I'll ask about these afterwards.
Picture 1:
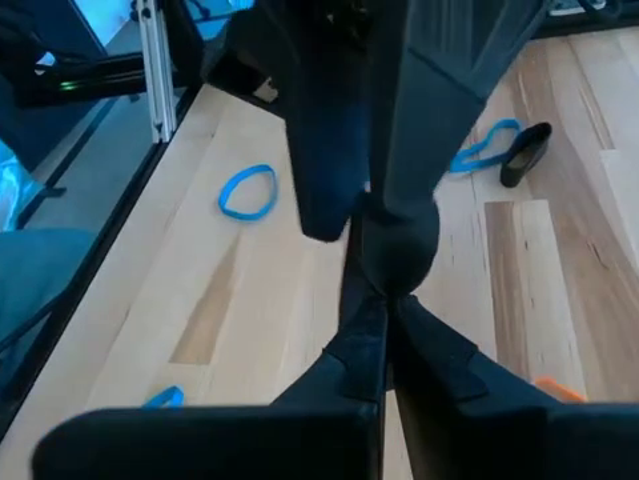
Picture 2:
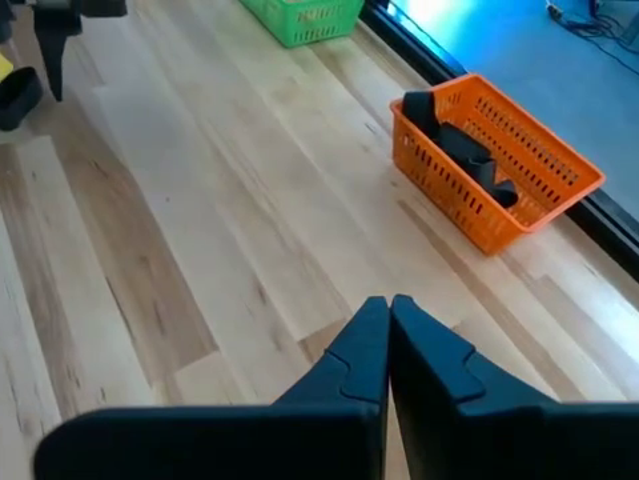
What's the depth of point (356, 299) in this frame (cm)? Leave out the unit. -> 30.4
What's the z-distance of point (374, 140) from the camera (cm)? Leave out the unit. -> 40.5
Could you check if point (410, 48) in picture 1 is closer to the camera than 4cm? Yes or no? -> No.
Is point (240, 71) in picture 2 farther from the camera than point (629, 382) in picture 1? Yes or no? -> Yes.
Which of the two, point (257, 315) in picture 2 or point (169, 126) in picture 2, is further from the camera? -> point (169, 126) in picture 2
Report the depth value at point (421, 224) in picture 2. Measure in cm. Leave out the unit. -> 35.2
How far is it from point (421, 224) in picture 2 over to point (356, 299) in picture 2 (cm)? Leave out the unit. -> 9.3
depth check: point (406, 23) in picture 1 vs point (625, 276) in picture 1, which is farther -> point (625, 276) in picture 1
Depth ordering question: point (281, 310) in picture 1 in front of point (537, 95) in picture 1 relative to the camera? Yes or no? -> Yes.
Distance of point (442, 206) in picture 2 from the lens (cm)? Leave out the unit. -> 35.5
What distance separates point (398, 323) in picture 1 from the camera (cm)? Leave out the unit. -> 8.6
